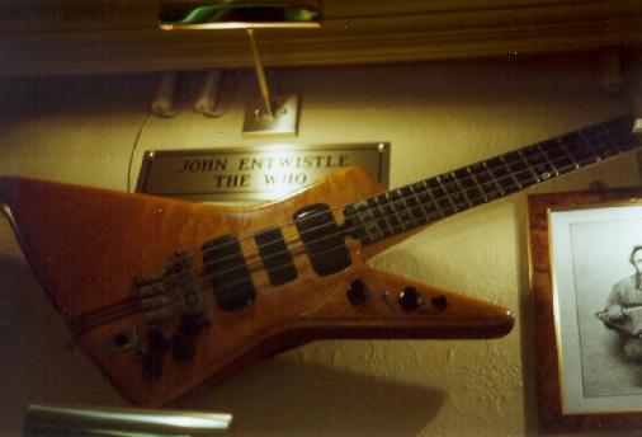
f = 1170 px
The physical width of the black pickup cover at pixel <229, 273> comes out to 0.05 meters.
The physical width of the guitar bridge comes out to 0.08 meters.
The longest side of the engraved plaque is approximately 0.35 meters.
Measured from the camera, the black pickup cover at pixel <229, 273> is 1.40 meters away.
